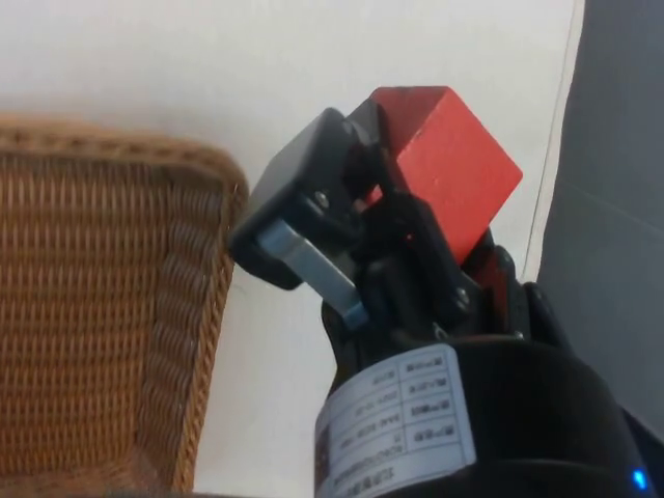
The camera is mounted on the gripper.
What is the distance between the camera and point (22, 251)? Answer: Looks like 367 millimetres.
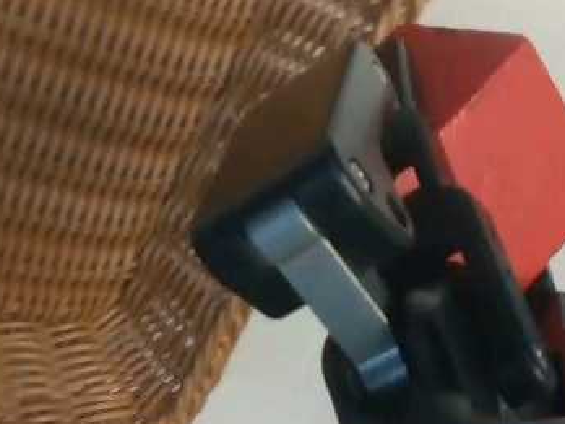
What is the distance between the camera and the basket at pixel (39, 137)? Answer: Looks like 378 millimetres.
